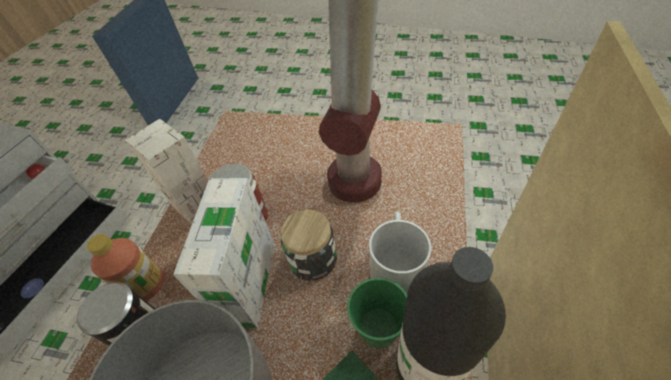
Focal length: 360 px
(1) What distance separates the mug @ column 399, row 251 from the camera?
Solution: 0.632 meters
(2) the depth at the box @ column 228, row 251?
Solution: 0.457 meters
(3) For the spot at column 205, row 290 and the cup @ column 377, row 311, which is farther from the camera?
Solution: The cup @ column 377, row 311
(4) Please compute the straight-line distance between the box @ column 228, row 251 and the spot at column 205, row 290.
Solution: 0.062 meters
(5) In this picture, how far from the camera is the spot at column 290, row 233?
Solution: 0.562 meters
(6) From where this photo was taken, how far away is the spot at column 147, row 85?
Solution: 1.899 meters
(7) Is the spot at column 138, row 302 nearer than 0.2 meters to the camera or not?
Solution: No
